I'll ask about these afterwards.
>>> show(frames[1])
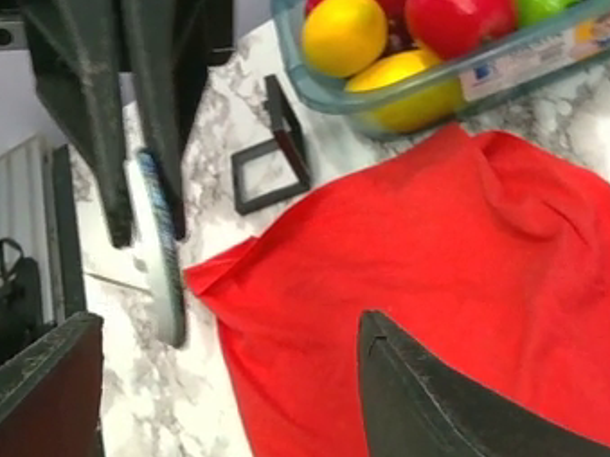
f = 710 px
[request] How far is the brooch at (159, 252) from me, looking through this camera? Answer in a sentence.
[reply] In this image, the depth of the brooch at (159, 252) is roughly 13.1 cm.
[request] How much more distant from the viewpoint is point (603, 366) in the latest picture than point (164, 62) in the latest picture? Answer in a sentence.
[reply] Seen from the camera, point (603, 366) in the latest picture lies further off than point (164, 62) in the latest picture by about 26.6 cm.
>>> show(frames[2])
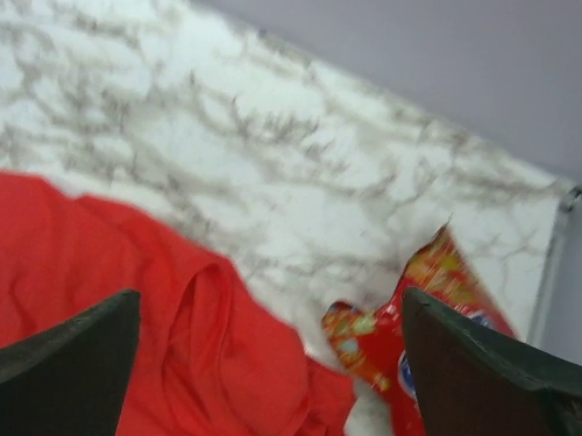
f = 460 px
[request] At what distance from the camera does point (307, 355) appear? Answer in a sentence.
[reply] Looking through the camera, point (307, 355) is about 44.3 cm away.
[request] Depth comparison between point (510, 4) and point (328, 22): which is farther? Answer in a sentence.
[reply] Of point (510, 4) and point (328, 22), the one sitting further away is point (328, 22).
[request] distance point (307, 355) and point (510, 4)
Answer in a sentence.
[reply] The vector from point (307, 355) to point (510, 4) has a length of 35.8 cm.
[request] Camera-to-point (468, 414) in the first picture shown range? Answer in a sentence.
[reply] The image puts point (468, 414) in the first picture shown at a depth of 9.1 cm.
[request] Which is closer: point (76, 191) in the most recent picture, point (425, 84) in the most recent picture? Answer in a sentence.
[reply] Weighing point (76, 191) in the most recent picture against point (425, 84) in the most recent picture for camera distance, the nearer is point (76, 191) in the most recent picture.
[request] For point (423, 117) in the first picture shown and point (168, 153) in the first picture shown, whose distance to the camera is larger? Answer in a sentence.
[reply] Depth comparison of point (423, 117) in the first picture shown and point (168, 153) in the first picture shown: the farther is point (423, 117) in the first picture shown.
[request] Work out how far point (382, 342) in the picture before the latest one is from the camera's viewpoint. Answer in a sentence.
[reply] From the lens, point (382, 342) in the picture before the latest one is about 12.5 cm away.
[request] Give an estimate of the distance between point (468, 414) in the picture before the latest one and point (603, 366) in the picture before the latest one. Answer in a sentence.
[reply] Point (603, 366) in the picture before the latest one lies at a distance from point (468, 414) in the picture before the latest one of about 36.4 cm.
